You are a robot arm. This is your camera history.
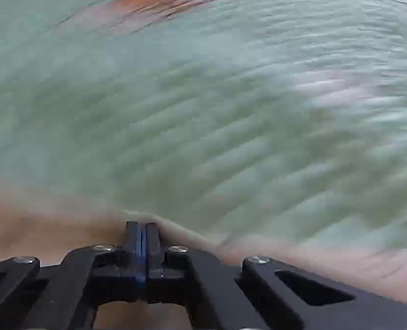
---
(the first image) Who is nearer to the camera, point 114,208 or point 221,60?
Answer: point 114,208
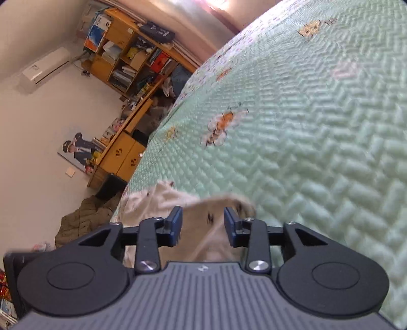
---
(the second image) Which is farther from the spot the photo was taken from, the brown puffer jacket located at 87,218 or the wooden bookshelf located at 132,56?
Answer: wooden bookshelf
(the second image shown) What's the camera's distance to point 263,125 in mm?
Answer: 256
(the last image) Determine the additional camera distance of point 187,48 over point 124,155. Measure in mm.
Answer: 508
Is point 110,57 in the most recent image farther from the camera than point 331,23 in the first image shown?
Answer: yes
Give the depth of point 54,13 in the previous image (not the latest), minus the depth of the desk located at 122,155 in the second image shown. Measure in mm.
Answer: -1150
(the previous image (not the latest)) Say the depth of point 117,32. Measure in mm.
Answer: 297
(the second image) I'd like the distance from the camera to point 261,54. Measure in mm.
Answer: 457
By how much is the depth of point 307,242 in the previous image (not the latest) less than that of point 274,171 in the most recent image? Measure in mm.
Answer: 51
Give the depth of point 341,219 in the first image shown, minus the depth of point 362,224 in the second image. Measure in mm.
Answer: 56
